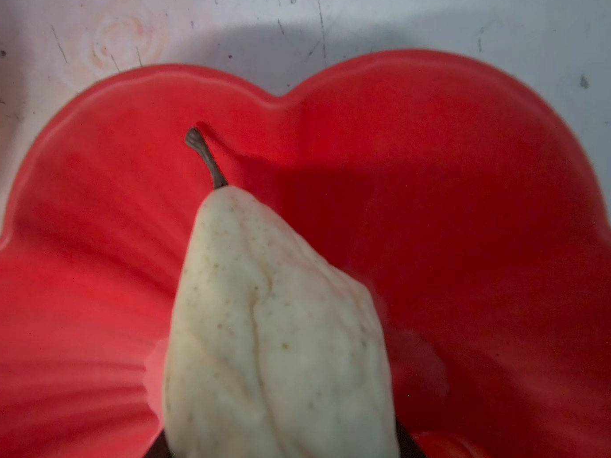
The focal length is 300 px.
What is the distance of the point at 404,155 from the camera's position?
9.3 cm

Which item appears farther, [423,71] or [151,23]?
[151,23]

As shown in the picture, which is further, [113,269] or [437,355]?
[437,355]

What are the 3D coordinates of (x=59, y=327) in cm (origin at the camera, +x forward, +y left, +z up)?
(10.2, 9.3, -3.5)

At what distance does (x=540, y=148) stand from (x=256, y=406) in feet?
0.29

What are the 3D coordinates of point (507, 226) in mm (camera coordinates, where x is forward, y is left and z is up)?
(95, -58, 1)

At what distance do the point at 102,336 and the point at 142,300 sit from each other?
0.84 inches

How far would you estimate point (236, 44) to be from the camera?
0.13 meters

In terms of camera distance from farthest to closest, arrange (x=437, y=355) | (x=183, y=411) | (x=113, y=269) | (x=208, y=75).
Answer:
(x=437, y=355)
(x=113, y=269)
(x=208, y=75)
(x=183, y=411)

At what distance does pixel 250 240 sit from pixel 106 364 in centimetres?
9.4

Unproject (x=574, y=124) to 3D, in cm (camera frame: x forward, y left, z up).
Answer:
(13.3, -10.6, 3.9)

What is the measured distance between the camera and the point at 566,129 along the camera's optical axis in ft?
0.27

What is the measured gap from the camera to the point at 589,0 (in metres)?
0.13

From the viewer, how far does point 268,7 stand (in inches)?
5.05

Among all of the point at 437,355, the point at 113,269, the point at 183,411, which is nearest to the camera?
the point at 183,411

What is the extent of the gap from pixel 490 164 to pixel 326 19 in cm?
8.8

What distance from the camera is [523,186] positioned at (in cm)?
8.8

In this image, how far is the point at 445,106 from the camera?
0.273 feet

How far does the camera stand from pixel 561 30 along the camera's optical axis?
0.434ft

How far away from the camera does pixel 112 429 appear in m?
0.12

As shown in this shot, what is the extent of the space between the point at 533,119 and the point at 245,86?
0.240ft

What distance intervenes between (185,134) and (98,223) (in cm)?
4.4
